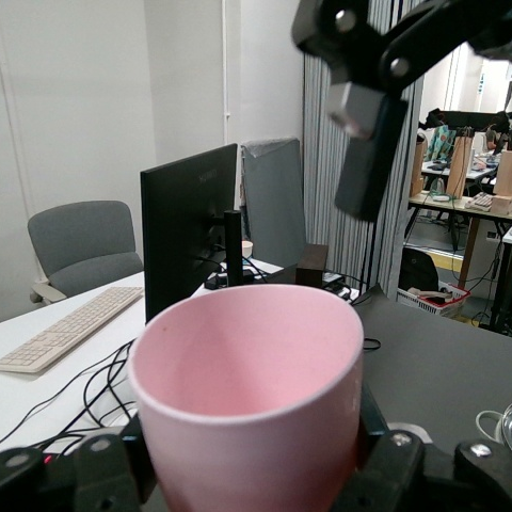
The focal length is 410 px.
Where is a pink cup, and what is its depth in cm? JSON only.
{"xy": [245, 372], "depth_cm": 15.6}
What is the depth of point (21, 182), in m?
2.06
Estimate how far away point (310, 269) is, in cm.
123.6
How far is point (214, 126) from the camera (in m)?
2.31
